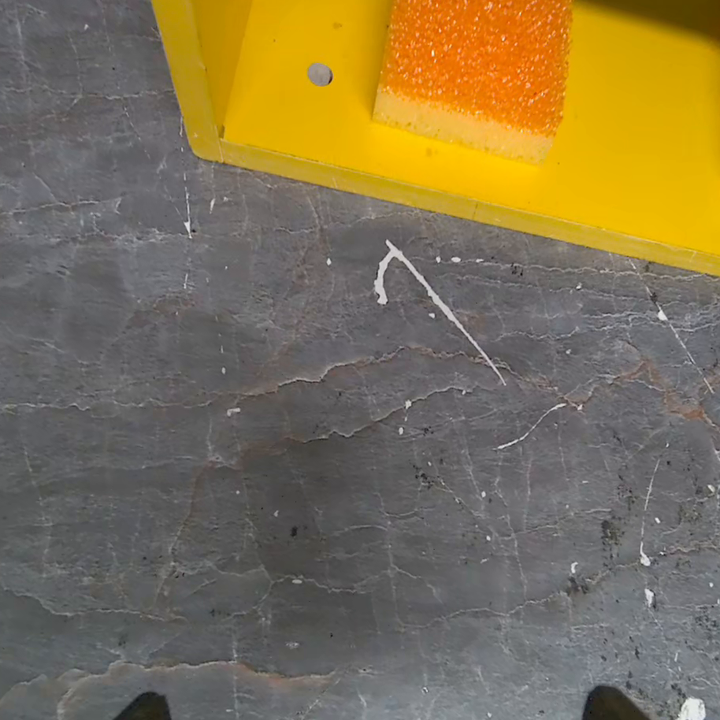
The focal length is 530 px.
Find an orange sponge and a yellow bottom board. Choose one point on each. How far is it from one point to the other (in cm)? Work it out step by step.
Orange sponge: pixel (476, 46), depth ≈ 19.7 cm
Yellow bottom board: pixel (629, 191), depth ≈ 21.6 cm
Gap in the image plane ≈ 7.8 cm
Depth gap = 21.6 - 19.7 = 1.9 cm
Distance = sqrt(gap in the image plane^2 + depth gap^2) = sqrt(7.8^2 + 1.9^2) = 8.0 cm
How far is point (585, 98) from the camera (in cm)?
22.2
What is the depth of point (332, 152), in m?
0.201
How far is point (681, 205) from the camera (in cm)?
21.8
